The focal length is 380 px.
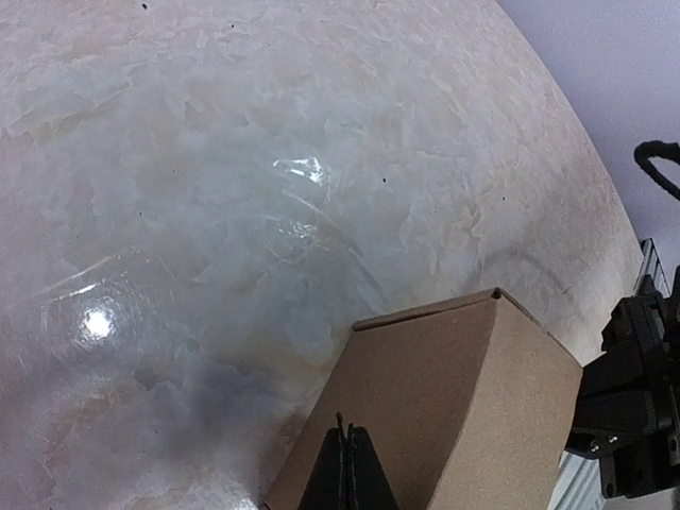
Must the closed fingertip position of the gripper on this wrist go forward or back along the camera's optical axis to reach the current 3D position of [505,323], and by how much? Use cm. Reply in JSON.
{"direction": "forward", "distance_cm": 1.9}

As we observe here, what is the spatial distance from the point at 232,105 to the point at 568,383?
0.730 ft

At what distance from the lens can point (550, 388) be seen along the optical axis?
0.379 ft

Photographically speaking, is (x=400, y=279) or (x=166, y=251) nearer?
(x=166, y=251)

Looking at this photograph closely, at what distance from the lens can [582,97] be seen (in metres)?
0.489

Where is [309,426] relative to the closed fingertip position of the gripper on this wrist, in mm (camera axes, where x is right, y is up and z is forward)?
(-16, -32, 74)

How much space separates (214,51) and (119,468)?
0.792 feet

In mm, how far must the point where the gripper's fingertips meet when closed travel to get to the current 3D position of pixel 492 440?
44

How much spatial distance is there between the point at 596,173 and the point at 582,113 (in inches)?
5.40

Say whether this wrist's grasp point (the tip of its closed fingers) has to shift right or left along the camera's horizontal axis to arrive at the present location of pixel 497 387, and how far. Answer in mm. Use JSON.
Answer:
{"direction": "right", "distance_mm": 47}

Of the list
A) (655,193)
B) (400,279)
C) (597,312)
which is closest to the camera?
(400,279)

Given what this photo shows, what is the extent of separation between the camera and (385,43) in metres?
0.290

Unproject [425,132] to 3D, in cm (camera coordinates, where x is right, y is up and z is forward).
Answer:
(6.5, 9.5, 27.6)

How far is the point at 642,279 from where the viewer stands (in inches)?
17.24

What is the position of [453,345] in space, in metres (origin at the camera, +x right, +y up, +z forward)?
(0.038, -0.031, 0.121)

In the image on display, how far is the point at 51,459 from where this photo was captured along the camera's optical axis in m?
0.114

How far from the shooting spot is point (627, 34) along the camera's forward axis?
1.277ft

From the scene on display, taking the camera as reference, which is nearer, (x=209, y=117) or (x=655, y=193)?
(x=209, y=117)

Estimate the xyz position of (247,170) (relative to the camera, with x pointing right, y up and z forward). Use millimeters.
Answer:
(-51, 47, 198)

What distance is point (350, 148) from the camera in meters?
0.235

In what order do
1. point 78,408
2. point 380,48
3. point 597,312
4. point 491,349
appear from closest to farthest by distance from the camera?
point 491,349 < point 78,408 < point 380,48 < point 597,312

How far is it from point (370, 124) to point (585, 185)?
331 mm

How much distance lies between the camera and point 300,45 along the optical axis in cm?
24.4

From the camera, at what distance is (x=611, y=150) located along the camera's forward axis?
19.37 inches

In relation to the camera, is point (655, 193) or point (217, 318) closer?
point (217, 318)

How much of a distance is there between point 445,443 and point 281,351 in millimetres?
104

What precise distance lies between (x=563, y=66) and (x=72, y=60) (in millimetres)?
647
